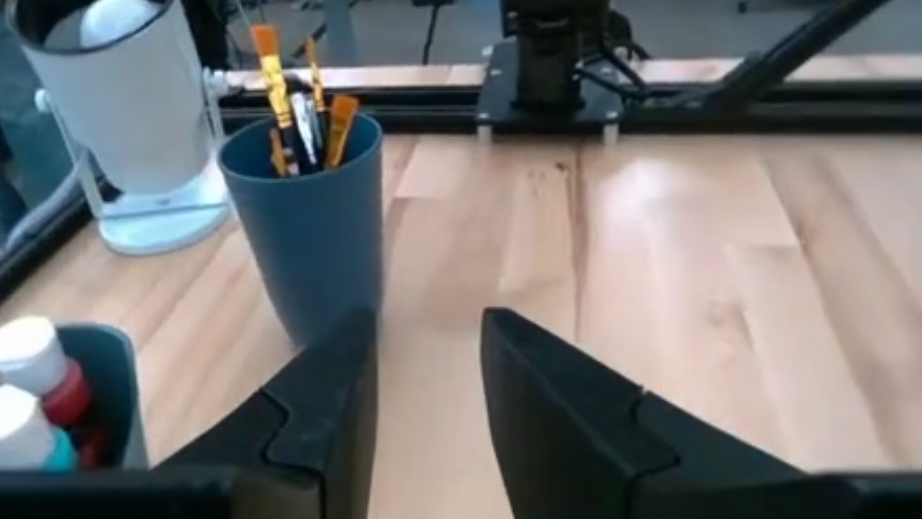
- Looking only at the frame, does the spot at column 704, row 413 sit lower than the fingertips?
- Yes.
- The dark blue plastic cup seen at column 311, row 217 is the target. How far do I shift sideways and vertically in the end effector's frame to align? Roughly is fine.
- Left: 4 centimeters, down: 5 centimeters.
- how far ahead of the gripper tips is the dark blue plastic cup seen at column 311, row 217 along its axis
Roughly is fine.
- 22 centimeters.
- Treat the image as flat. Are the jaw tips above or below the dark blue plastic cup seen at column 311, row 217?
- Below.
